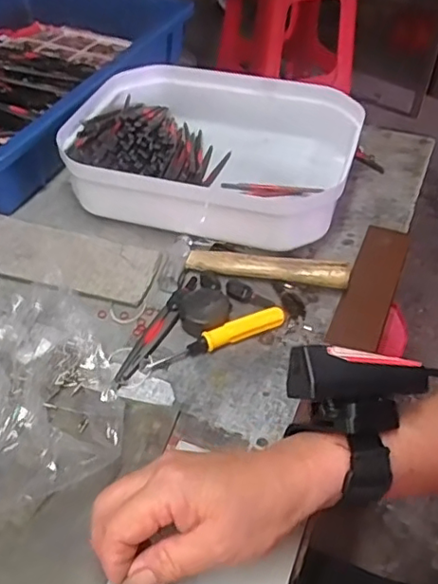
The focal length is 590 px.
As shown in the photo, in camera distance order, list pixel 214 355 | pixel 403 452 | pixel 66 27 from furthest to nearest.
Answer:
pixel 66 27 > pixel 214 355 > pixel 403 452

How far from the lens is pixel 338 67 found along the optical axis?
2062mm

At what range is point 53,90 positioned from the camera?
738 millimetres

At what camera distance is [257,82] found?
645 millimetres

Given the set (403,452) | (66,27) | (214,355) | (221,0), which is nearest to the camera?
(403,452)

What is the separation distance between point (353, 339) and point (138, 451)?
25.7 cm

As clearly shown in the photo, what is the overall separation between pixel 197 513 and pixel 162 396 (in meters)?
0.150

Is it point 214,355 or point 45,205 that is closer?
point 214,355

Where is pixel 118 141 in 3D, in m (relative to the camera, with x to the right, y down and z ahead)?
(-0.101, -0.150, 0.590)

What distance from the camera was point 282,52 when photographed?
6.802ft

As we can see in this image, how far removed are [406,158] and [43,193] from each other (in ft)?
1.286

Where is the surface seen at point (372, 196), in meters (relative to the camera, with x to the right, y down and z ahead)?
(0.153, -0.096, 0.609)

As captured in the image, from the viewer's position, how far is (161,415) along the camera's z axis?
412mm

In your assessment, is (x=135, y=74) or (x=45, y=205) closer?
(x=45, y=205)

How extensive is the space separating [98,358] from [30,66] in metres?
0.483

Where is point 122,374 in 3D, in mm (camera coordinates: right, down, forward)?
(-71, 60, 432)

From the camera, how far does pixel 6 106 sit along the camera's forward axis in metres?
0.689

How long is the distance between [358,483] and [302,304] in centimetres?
20.0

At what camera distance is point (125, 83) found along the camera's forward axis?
65.4cm

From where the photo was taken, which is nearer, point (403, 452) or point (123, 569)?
point (123, 569)

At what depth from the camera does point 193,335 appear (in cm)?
46.6

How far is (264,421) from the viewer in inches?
16.35

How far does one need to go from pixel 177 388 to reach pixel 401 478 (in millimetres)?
172
